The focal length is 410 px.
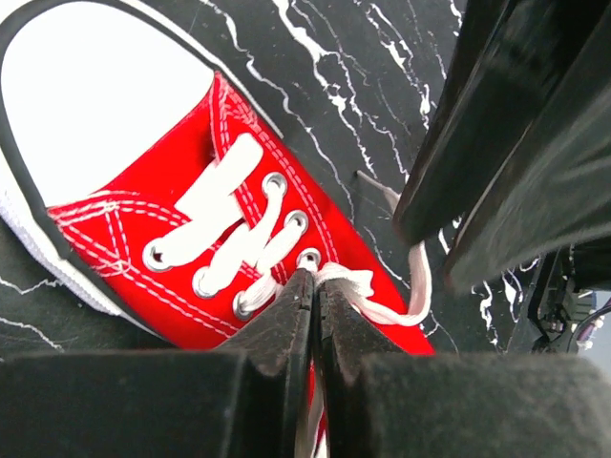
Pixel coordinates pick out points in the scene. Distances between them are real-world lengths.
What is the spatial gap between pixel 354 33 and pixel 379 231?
0.12 meters

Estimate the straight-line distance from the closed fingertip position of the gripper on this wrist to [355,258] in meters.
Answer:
0.02

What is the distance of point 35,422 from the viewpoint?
31 millimetres

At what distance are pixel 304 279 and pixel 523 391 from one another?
0.11 meters

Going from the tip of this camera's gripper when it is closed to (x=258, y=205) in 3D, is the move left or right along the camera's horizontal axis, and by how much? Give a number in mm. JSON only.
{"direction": "left", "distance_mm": 19}

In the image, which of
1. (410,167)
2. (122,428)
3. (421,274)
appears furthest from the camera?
(410,167)

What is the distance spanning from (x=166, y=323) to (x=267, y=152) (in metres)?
0.07

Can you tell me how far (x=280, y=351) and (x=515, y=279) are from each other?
0.32 m

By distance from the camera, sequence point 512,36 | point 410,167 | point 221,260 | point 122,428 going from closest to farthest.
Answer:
point 122,428
point 512,36
point 221,260
point 410,167

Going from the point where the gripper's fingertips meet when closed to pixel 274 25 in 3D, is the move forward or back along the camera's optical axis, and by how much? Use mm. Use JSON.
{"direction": "forward", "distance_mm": 52}

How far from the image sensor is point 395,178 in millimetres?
252

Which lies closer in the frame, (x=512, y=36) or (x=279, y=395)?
(x=279, y=395)

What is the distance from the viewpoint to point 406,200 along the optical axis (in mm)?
121

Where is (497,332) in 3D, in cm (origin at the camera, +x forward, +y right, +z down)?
(31.9, 15.3, 8.2)

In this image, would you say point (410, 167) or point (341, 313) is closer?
point (341, 313)

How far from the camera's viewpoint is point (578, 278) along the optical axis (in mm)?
392

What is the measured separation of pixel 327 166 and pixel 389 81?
0.08 meters

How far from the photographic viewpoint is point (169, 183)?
125 mm

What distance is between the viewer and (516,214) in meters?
0.10

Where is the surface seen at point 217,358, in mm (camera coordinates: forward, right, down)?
(34, -7, 11)

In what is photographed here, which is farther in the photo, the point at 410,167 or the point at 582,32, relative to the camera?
the point at 410,167

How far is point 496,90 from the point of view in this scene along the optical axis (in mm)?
107

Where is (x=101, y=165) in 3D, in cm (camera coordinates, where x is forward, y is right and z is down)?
(10.9, -5.3, -1.7)

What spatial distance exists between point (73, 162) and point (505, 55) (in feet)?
0.37

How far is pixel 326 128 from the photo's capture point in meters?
0.22

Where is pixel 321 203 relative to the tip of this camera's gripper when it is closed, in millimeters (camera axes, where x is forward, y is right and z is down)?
(7, 2, -29)

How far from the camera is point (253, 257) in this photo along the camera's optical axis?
0.14 metres
